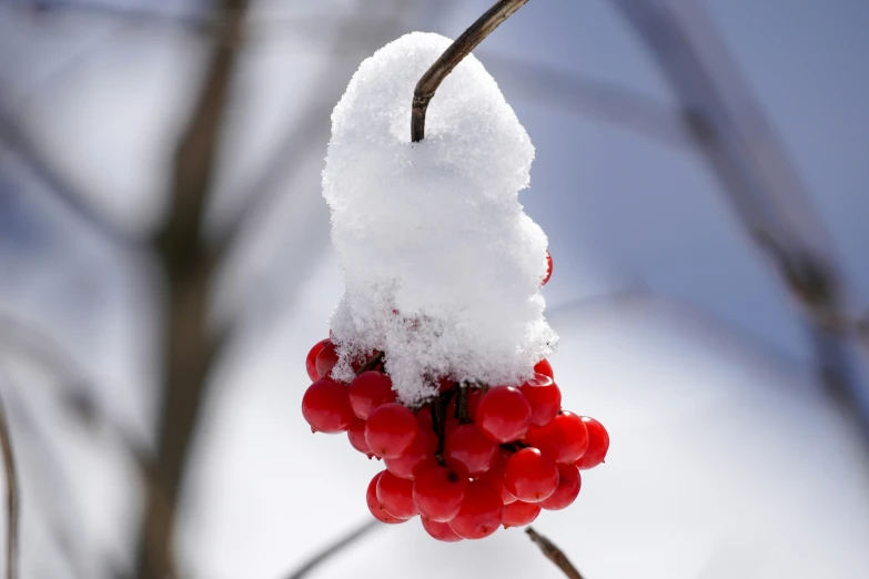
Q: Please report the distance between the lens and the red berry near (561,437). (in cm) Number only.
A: 15.1
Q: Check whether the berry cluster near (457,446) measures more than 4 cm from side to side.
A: Yes.
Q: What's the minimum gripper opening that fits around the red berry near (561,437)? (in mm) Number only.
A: 8
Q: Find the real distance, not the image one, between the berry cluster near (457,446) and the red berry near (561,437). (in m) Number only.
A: 0.019
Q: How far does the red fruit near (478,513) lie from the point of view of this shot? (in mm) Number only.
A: 145
